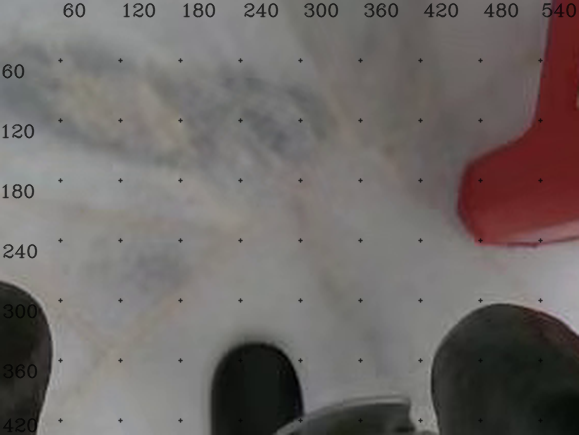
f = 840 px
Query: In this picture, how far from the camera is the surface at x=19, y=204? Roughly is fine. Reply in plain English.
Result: From where the picture was taken, the surface at x=19, y=204 is about 602 millimetres away.
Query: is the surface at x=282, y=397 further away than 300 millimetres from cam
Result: yes
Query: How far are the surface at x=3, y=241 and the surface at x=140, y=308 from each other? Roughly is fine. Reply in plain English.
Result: The estimated distance from the surface at x=140, y=308 to the surface at x=3, y=241 is 115 millimetres.
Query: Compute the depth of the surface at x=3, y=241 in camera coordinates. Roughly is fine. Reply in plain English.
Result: Measured from the camera, the surface at x=3, y=241 is 599 millimetres away.
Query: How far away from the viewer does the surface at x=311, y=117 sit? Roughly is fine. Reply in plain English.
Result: From where the picture was taken, the surface at x=311, y=117 is about 635 millimetres away.
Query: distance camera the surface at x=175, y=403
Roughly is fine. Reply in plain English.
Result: In camera coordinates, the surface at x=175, y=403 has a depth of 610 millimetres.
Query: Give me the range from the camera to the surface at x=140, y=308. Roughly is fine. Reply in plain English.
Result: The z-distance from the camera to the surface at x=140, y=308 is 610 millimetres.
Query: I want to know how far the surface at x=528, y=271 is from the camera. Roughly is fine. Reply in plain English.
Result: The surface at x=528, y=271 has a depth from the camera of 653 millimetres.
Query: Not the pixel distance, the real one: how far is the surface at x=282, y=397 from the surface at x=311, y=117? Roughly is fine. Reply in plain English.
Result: Measured in 3D, the distance from the surface at x=282, y=397 to the surface at x=311, y=117 is 208 millimetres.
